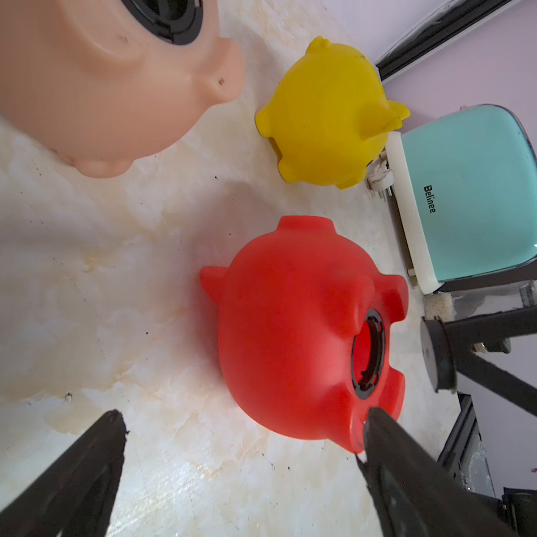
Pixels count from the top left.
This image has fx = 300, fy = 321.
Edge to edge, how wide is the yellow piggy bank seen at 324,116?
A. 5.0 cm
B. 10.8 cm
B.
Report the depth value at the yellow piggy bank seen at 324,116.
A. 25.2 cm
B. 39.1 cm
A.
